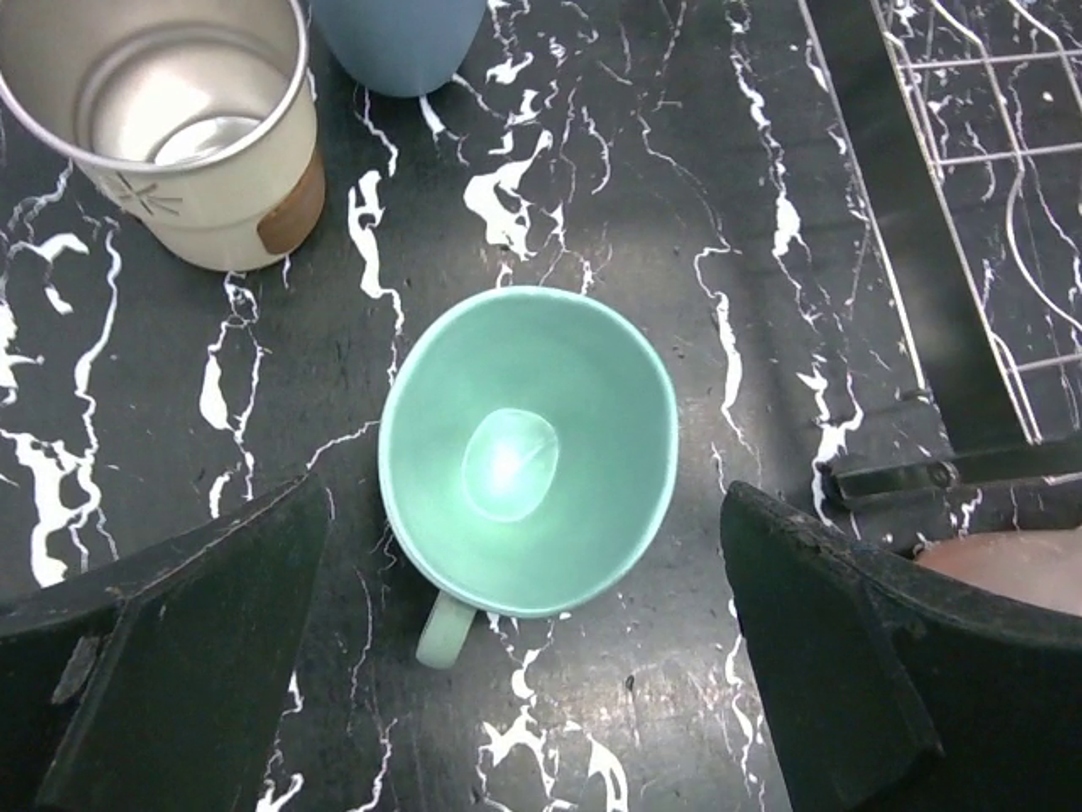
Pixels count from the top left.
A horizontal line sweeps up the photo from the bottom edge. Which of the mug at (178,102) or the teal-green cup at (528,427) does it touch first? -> the teal-green cup
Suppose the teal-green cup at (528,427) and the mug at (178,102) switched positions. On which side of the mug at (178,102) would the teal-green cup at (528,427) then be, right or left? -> left
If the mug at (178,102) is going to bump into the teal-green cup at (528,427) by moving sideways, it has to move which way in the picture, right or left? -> right
